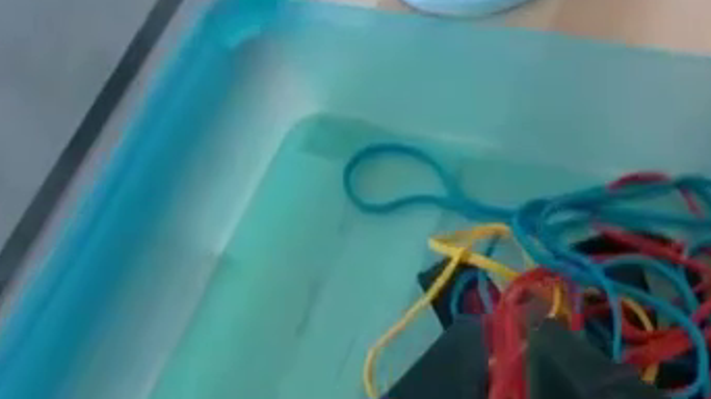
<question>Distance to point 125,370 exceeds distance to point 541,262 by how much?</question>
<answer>0.080 m</answer>
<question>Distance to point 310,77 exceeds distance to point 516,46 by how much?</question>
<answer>0.076 m</answer>
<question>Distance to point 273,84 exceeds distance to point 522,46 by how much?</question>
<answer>0.088 m</answer>
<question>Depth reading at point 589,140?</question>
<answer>0.239 m</answer>
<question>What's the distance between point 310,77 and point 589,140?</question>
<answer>0.120 m</answer>
